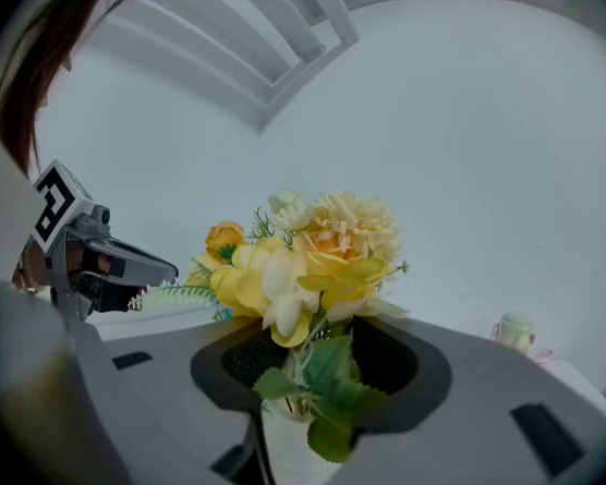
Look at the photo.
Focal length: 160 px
What distance separates the point at (407, 186) from the camera? Use cm.
=> 36.7
which is deeper the point at (332, 233) or the point at (310, 81)
=> point at (310, 81)
What's the z-distance of the point at (349, 277) from the camera? Use cm.
=> 7.8
Where along the depth axis is the point at (188, 142), counting from the camera? Use cm.
=> 48.5
Given 74 cm, is the point at (374, 105) nearer the camera than that?
=> Yes.
What is the distance between the camera and the point at (293, 157)? Use cm.
=> 59.6
Distance of the point at (349, 277) relative to the point at (374, 105)? Use cm.
=> 61.2
